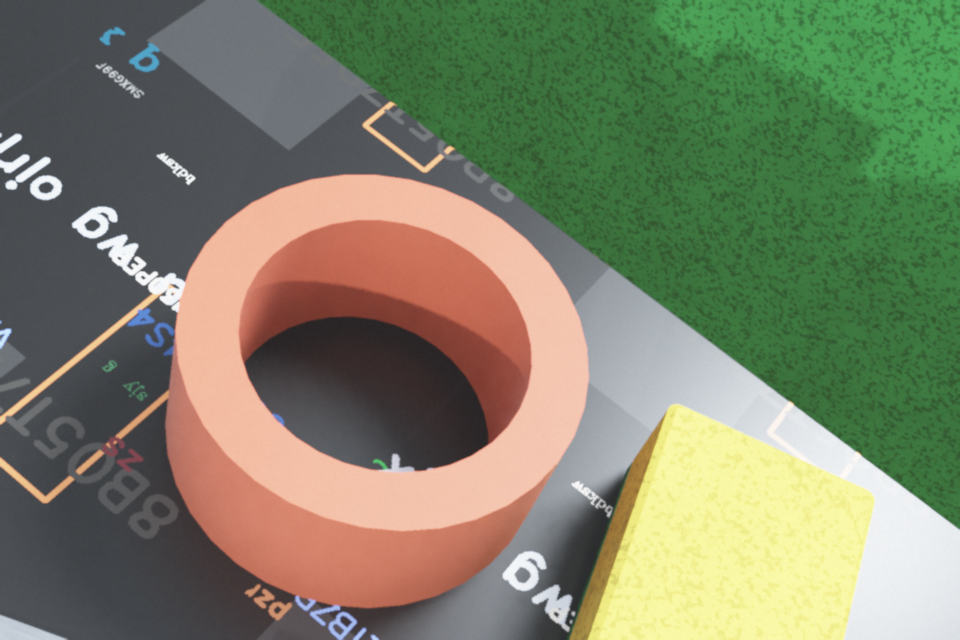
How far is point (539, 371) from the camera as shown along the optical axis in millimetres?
376

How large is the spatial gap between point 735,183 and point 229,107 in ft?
1.073

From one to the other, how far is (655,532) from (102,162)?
0.202 m

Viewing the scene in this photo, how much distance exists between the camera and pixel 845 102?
0.646m

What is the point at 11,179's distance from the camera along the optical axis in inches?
16.87

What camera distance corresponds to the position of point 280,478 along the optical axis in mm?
342

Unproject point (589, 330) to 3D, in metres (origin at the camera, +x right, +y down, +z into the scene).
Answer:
(0.034, 0.003, 0.447)

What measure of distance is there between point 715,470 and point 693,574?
1.24 inches

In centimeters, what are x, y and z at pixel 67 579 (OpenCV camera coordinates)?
(-10.4, 6.6, 36.7)

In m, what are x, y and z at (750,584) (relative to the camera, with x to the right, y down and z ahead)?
(0.068, 0.067, 0.365)

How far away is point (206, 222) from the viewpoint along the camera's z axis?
0.436 meters

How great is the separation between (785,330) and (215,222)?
0.402 m

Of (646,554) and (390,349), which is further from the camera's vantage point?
(390,349)

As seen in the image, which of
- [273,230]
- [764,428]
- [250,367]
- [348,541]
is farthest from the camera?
[764,428]

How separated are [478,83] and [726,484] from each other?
446 millimetres

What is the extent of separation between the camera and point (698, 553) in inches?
14.44

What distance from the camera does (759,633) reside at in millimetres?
358

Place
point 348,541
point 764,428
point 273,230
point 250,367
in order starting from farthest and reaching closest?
point 764,428
point 250,367
point 273,230
point 348,541

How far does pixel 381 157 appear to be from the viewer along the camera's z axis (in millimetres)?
466

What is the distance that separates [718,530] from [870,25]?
0.319 meters

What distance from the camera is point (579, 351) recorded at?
1.255 feet

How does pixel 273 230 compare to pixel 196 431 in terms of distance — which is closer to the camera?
pixel 196 431
